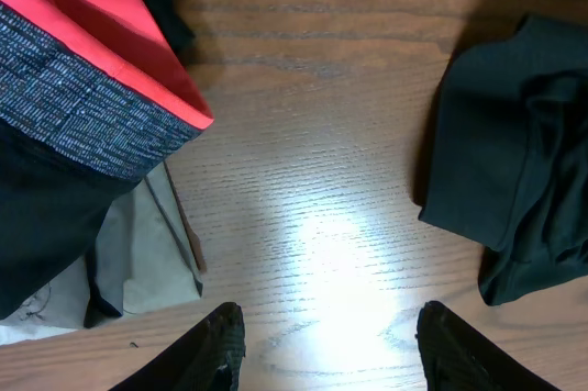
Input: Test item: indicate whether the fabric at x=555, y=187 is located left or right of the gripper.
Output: right
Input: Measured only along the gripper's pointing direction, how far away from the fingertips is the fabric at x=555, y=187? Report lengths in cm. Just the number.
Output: 14.6
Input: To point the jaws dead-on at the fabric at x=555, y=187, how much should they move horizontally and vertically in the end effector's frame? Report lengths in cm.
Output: right 15.1; down 2.9
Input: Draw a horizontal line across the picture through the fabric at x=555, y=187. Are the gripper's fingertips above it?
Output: no
